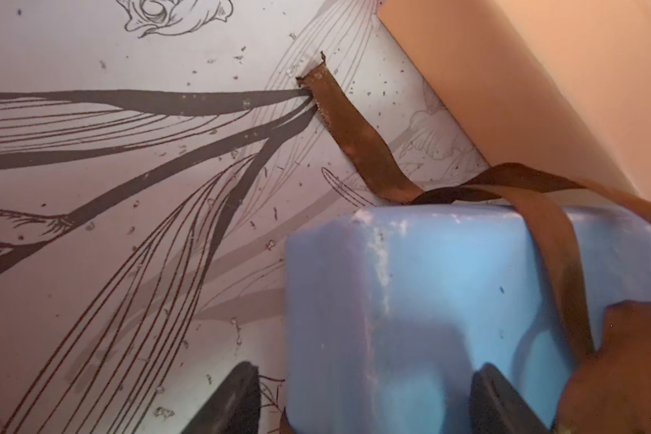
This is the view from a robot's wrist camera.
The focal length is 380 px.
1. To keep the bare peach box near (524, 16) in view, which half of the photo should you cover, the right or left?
Left.
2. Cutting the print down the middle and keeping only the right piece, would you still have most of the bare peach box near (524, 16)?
Yes.
